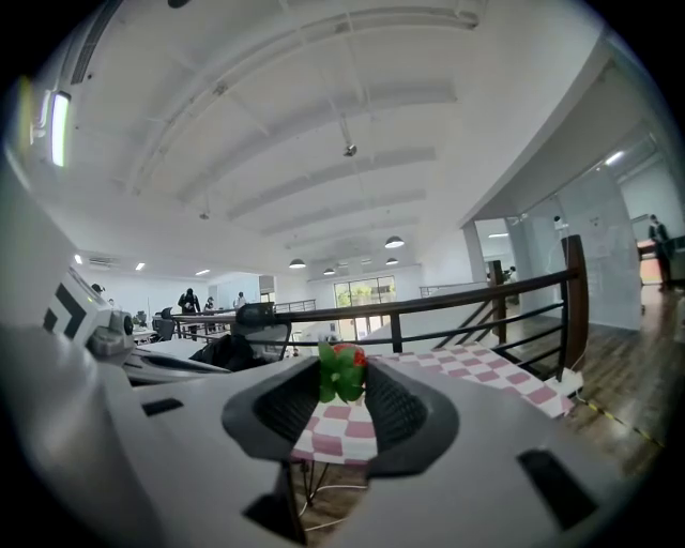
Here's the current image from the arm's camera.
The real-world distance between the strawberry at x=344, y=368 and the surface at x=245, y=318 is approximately 115.2 cm.
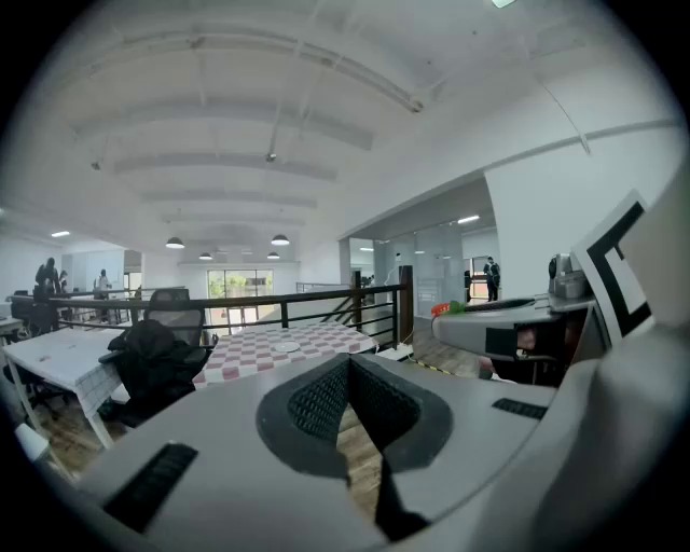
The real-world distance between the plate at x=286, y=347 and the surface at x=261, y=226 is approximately 603.1 cm.
